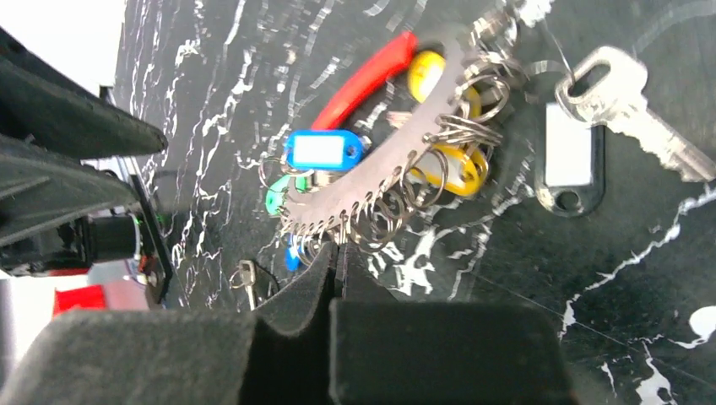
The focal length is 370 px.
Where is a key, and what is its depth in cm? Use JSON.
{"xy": [612, 103], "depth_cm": 12.4}
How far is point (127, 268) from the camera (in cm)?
59.9
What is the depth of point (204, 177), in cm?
36.4
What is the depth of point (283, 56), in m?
0.259
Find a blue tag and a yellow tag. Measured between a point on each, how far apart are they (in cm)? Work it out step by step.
Blue tag: pixel (322, 149), depth ≈ 20.0 cm
Yellow tag: pixel (425, 67), depth ≈ 16.8 cm
Difference in the image plane ≈ 6.1 cm
Depth difference = 20.0 - 16.8 = 3.2 cm
Straight-line distance = √(difference in the image plane² + depth difference²) = √(6.1² + 3.2²) = 6.9 cm
